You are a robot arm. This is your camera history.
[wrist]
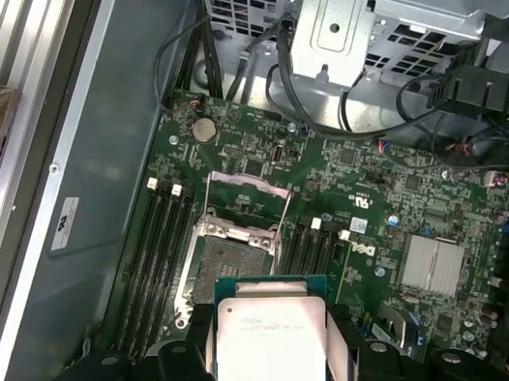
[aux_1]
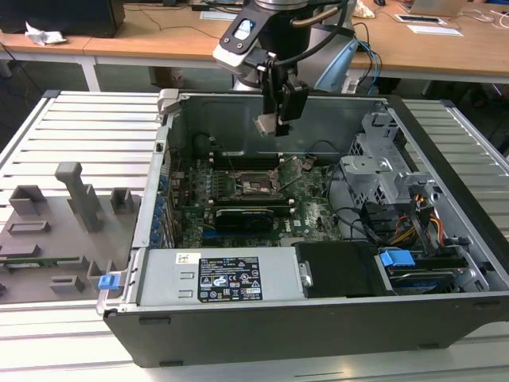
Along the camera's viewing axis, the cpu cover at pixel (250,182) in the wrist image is 32 cm out.
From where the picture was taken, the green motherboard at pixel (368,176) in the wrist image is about 32 cm away.
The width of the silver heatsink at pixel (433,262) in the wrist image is 5 cm.
